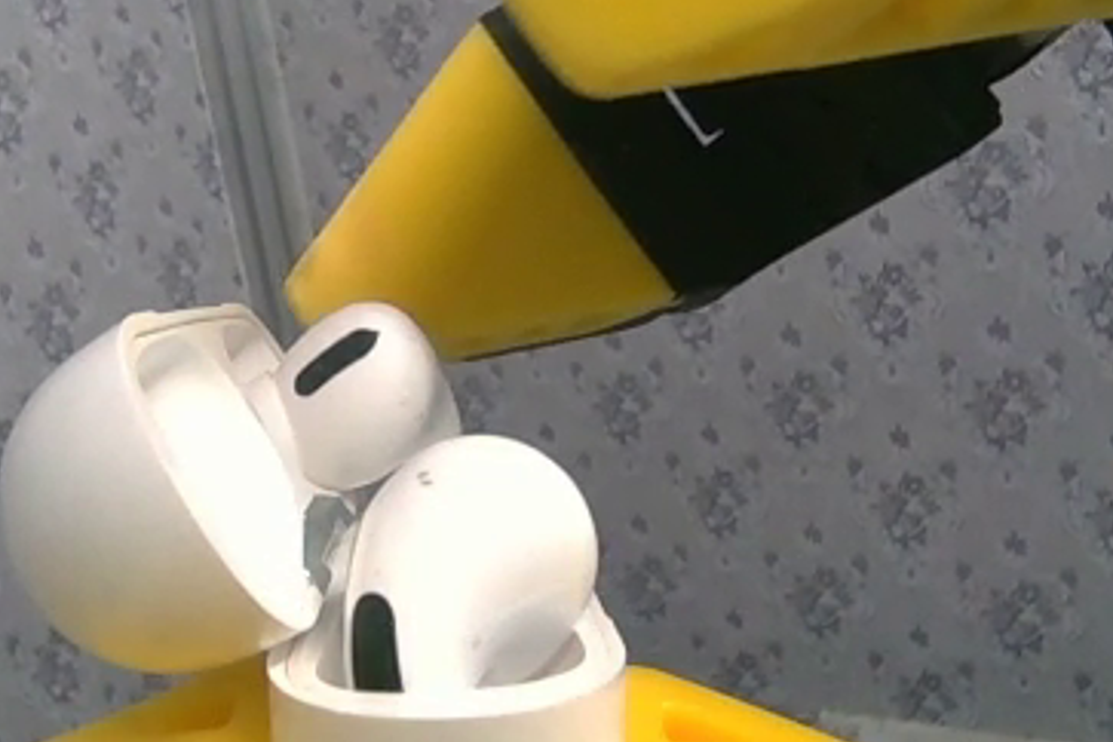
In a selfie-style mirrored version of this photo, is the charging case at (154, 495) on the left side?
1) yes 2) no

2)

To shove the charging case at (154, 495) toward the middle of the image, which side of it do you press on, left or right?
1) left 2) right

1)

